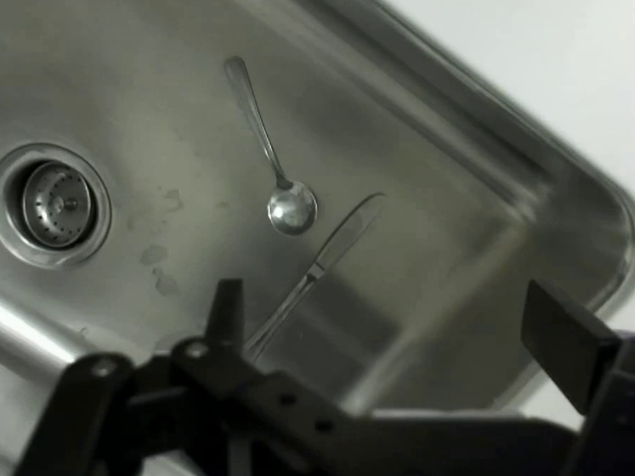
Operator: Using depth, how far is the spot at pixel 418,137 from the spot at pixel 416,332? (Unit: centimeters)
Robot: 17 centimeters
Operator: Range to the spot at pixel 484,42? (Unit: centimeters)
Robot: 28 centimeters
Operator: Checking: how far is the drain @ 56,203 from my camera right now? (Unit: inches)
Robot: 18 inches
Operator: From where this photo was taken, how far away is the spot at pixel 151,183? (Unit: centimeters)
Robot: 46 centimeters
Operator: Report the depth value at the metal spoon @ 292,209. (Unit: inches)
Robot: 18 inches
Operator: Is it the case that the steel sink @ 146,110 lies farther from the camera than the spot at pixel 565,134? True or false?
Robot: true
